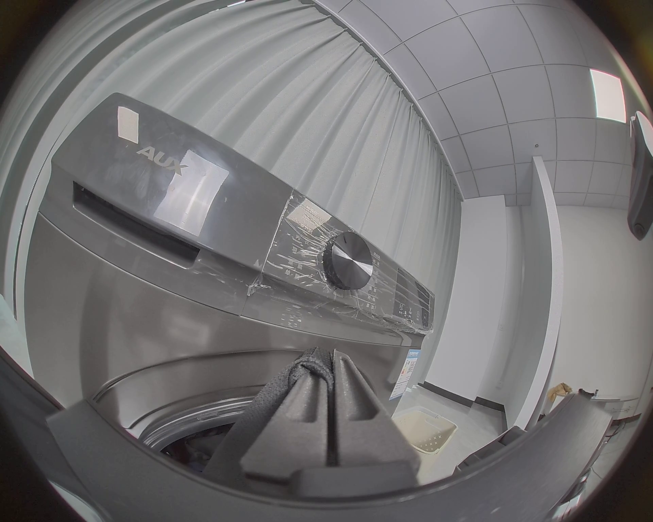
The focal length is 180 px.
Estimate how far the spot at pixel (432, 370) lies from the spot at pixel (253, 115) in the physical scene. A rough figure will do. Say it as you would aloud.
Three hundred three centimetres.
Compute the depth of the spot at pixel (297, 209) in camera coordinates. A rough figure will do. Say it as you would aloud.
Sixteen centimetres.
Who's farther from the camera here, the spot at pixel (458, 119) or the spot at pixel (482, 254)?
The spot at pixel (482, 254).
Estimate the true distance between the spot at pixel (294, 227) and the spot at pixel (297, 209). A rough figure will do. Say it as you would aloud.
Two centimetres.
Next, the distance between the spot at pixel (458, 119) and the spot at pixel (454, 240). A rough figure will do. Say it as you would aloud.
One hundred fifty-five centimetres.
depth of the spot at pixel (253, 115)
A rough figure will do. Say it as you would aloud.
Fifty-nine centimetres.
